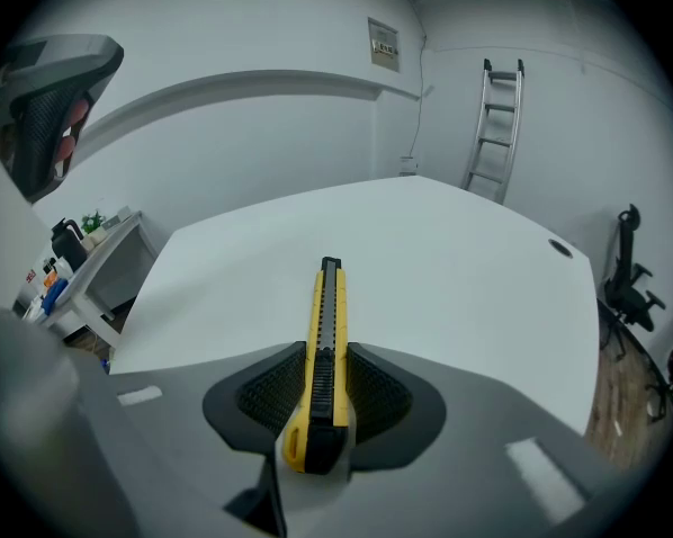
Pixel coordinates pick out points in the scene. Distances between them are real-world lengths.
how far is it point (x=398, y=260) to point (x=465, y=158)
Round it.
As the crow flies, point (x=398, y=260) to point (x=465, y=158) is 2.03 m.
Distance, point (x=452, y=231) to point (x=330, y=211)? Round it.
The Euclidean distance from point (x=452, y=231) to point (x=330, y=211) measures 0.22 m.
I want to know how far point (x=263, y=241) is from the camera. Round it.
In camera coordinates, point (x=263, y=241) has a depth of 0.24 m.
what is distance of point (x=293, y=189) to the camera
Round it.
The camera sees point (x=293, y=189) at a depth of 1.36 m.
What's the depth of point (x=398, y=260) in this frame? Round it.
The camera sees point (x=398, y=260) at a depth of 0.20 m.
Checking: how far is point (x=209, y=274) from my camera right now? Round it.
Point (x=209, y=274) sits 0.19 m from the camera.
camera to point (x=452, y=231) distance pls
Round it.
From the lens, point (x=452, y=231) is about 0.25 m away.
